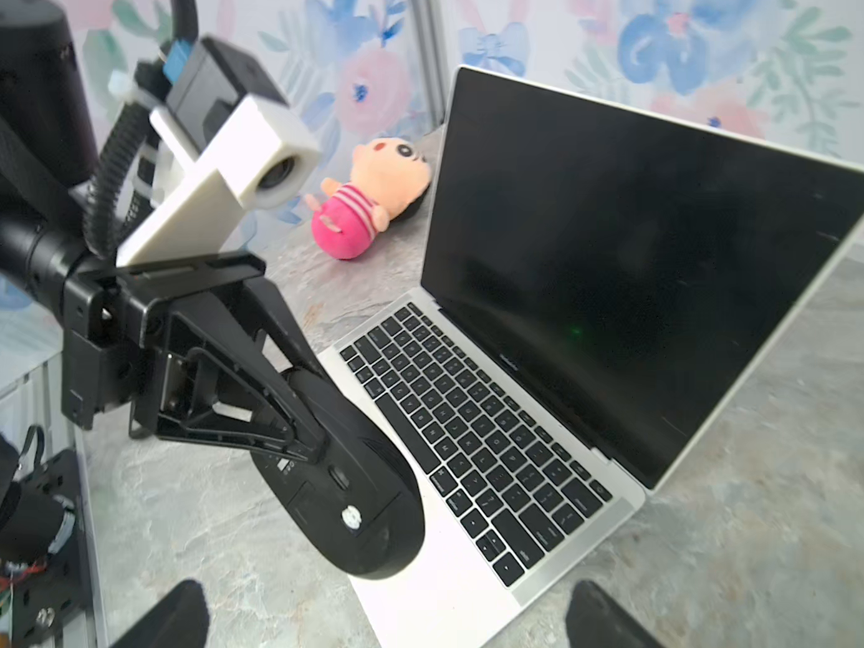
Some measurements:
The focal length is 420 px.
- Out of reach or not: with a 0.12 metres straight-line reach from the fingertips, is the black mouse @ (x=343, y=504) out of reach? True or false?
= false
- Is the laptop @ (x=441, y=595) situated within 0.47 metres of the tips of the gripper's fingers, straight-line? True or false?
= true
